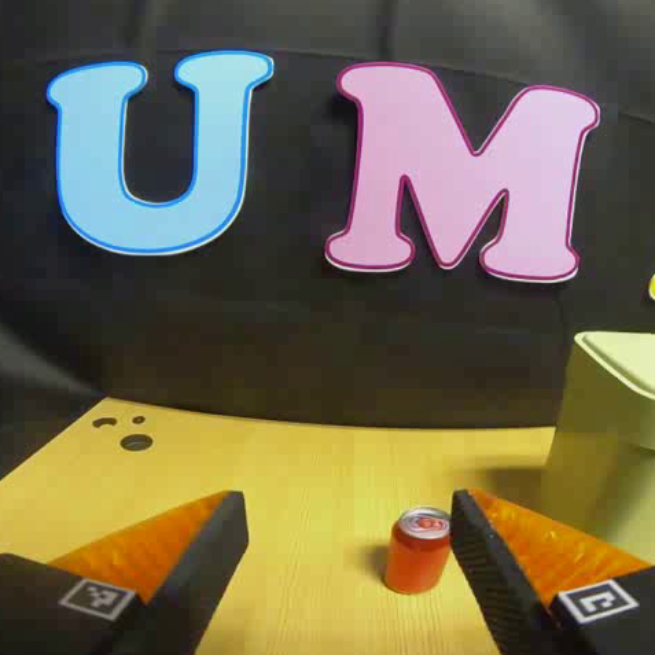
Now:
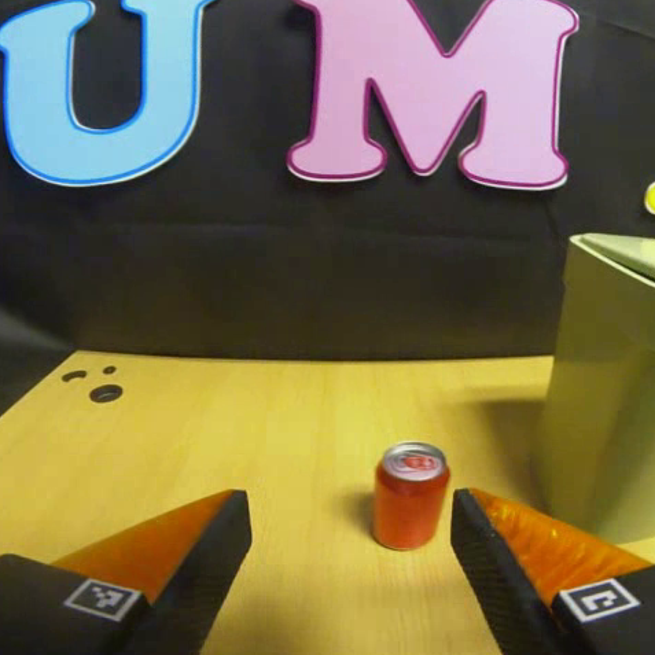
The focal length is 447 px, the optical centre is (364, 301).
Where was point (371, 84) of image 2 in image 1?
[405, 181]
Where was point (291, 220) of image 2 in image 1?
[323, 301]
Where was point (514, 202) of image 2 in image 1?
[527, 292]
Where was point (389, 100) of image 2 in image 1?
[420, 197]
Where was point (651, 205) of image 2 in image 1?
[654, 292]
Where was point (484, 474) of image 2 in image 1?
hidden
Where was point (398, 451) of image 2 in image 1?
[413, 513]
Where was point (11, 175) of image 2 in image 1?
[59, 231]
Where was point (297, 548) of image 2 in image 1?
[314, 588]
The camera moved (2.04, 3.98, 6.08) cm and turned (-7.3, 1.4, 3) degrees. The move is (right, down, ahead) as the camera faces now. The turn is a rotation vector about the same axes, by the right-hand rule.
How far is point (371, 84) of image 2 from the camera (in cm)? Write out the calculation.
Match in image 1: (405, 181)
Lens distortion: too large to triangulate
Depth ≈ 46.9 cm
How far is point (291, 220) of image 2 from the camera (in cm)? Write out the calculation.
Match in image 1: (323, 301)
Lens distortion: too large to triangulate
Depth ≈ 55.7 cm
